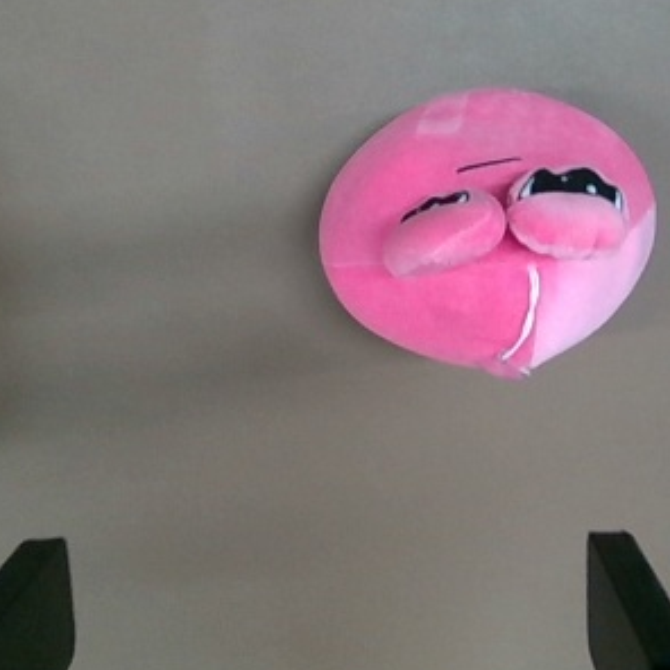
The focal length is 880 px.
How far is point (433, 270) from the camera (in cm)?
41.4
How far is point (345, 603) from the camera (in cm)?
62.1
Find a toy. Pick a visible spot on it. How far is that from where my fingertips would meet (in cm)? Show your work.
Where the fingertips would meet: pixel (330, 551), depth ≈ 16.4 cm
Toy: pixel (485, 229), depth ≈ 39.9 cm
Ahead = object depth - fingertip depth = 39.9 - 16.4 = 23.5 cm
Right of the fingertips ≈ 5.5 cm
Down from the fingertips ≈ -6.1 cm
Total distance = √(ahead² + right² + down²) = √(23.5² + 5.5² + (-6.1)²) = 24.9 cm
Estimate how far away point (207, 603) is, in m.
0.62
